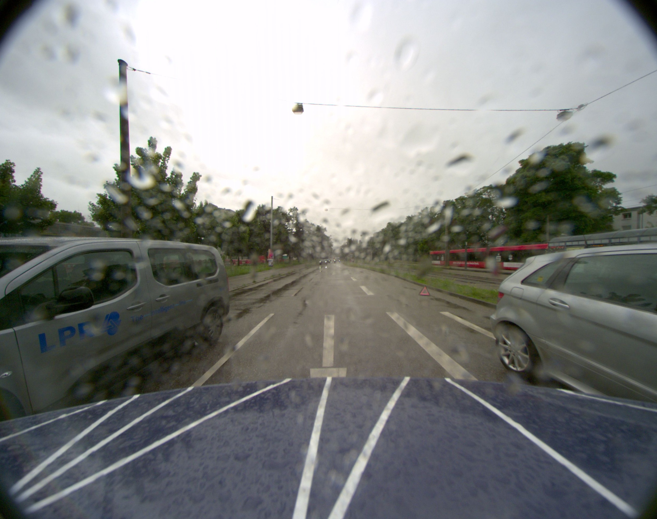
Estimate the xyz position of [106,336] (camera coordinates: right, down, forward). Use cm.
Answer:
(-214, 72, 221)

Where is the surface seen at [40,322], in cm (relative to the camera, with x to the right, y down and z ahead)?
(-225, 47, 179)

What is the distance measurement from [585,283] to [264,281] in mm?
16085

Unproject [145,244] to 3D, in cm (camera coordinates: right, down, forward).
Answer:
(-1627, -151, 2038)

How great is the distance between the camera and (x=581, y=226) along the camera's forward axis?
33838 mm

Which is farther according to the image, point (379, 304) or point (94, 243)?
point (94, 243)

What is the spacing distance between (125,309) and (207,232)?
33.2 meters

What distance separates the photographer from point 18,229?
472 inches

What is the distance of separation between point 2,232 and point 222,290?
52.9 ft

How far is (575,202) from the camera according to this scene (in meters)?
33.5

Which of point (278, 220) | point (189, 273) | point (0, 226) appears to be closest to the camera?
point (189, 273)

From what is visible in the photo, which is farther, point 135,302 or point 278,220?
point 278,220

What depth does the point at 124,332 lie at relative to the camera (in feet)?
7.95

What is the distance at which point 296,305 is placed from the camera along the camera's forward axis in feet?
26.5

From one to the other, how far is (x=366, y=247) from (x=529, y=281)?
73.7 m

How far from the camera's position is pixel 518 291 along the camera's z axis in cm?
294

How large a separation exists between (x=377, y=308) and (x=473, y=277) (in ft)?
61.7

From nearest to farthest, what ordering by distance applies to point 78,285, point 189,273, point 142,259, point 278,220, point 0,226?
1. point 78,285
2. point 142,259
3. point 189,273
4. point 0,226
5. point 278,220

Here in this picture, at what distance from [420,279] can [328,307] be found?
334 inches

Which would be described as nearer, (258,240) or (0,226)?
(0,226)

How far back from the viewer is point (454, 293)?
9238 millimetres

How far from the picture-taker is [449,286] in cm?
1065

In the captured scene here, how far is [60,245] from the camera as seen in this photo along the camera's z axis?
29.0 metres
